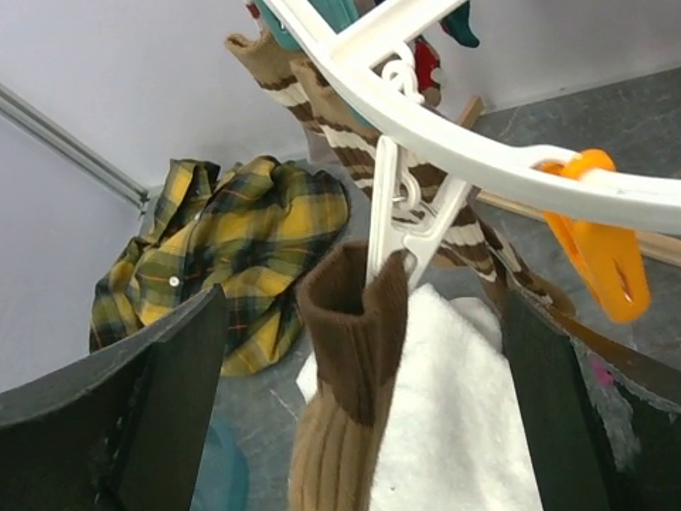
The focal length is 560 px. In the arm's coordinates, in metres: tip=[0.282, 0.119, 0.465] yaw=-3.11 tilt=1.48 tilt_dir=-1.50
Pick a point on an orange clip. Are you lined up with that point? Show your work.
Orange clip: pixel (605, 252)
Where the gripper would land if it went straight down: (366, 304)
Gap right in the image ≈ 0.061 m
Gap up in the image ≈ 0.007 m
Image right, in the arm's axes = (cos(yaw), sin(yaw)) = (cos(-3.11), sin(-3.11)) = (-1.000, -0.032)
Image up, in the arm's axes = (-sin(yaw), cos(yaw)) = (0.032, -1.000)
Move = gap right × image right + gap up × image up = 0.061 × (-1.000, -0.032) + 0.007 × (0.032, -1.000) = (-0.061, -0.009) m
Goal = tip + move = (0.282, 0.119) + (-0.061, -0.009) = (0.221, 0.110) m
Distance to move = √((-0.061)² + (-0.009)²) = 0.062 m
Lined up (within 0.02 m)? 0.062 ≥ 0.02, so no
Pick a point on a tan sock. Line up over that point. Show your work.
Tan sock: pixel (324, 503)
Where the gripper would land if it went straight down: (366, 304)
Gap right in the image ≈ -0.027 m
Gap up in the image ≈ -0.044 m
Image right, in the arm's axes = (cos(yaw), sin(yaw)) = (cos(-3.11), sin(-3.11)) = (-1.000, -0.032)
Image up, in the arm's axes = (-sin(yaw), cos(yaw)) = (0.032, -1.000)
Move = gap right × image right + gap up × image up = -0.027 × (-1.000, -0.032) + (-0.044) × (0.032, -1.000) = (0.026, 0.045) m
Goal = tip + move = (0.282, 0.119) + (0.026, 0.045) = (0.308, 0.164) m
Distance to move = √(0.026² + 0.045²) = 0.052 m
Already lined up (within 0.02 m)? 0.052 ≥ 0.02, so no
